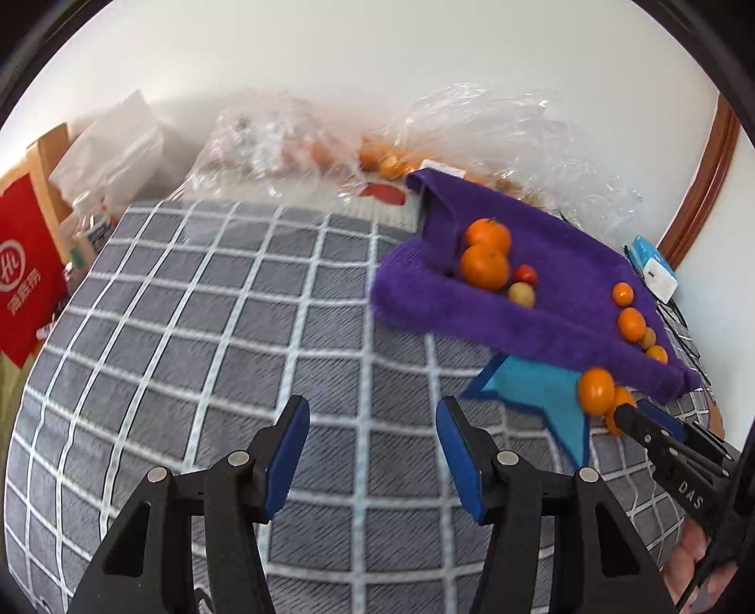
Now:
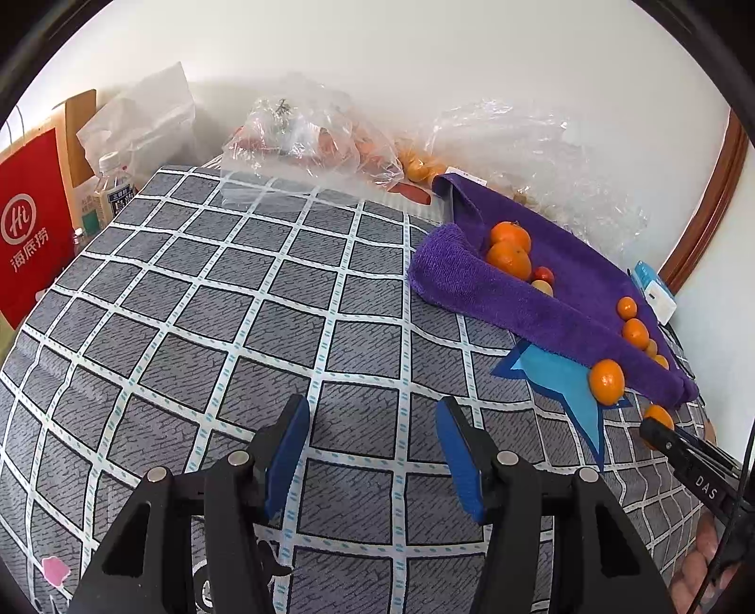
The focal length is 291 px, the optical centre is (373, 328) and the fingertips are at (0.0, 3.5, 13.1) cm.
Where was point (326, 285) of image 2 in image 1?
[287, 320]
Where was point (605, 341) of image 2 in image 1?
[592, 346]
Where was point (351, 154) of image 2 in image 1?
[312, 167]
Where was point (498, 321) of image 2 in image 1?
[471, 337]
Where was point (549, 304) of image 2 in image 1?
[524, 316]
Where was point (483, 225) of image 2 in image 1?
[458, 226]
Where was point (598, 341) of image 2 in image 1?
[583, 347]
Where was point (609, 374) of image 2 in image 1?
[598, 385]
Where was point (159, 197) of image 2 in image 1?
[129, 240]
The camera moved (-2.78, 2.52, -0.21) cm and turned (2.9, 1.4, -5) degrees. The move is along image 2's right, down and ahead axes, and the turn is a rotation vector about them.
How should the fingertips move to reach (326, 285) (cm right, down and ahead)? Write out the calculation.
Same point in image 1: (287, 320)
Lens distortion: small
Without the rotation = (287, 320) rotated by (-2.9, -1.4, 5) degrees = (280, 327)
Disparity in x = 280 − 326 = -46 px
Pixels from centre = 280 − 373 = -93 px
Depth = (focal length × move right − pixels from centre × move ahead) ÷ disparity = (291 × (-2.78) − (-93) × (-0.21)) ÷ (-46) = (-808.98 − 19.53) ÷ (-46) = -828.51 ÷ (-46) = 18.0 cm
Right of the camera = (x − centre x) × depth ÷ focal length = (326 − 373) × 18.0 ÷ 291 = -2.9 cm
Down from the camera = (y − centre y) × depth ÷ focal length = (285 − 328) × 18.0 ÷ 291 = -2.7 cm
Offset = (right, down, depth) − fingertips = (-2.9, -2.7, 18.0) − (0.0, 3.5, 13.1) = (-2.9, -6.2, 4.9) cm
Between the fingers? no
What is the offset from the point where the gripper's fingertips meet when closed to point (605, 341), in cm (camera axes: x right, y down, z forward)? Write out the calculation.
Same point in image 1: (592, 346)
Lens distortion: too large to triangulate
Depth by eye ≈ 17.7 cm
Right of the camera ≈ 18.5 cm
Down from the camera ≈ 1.0 cm
Offset = (right, down, depth) − fingertips = (18.5, 1.0, 17.7) − (0.0, 3.5, 13.1) = (18.5, -2.5, 4.6) cm
Between the fingers? no
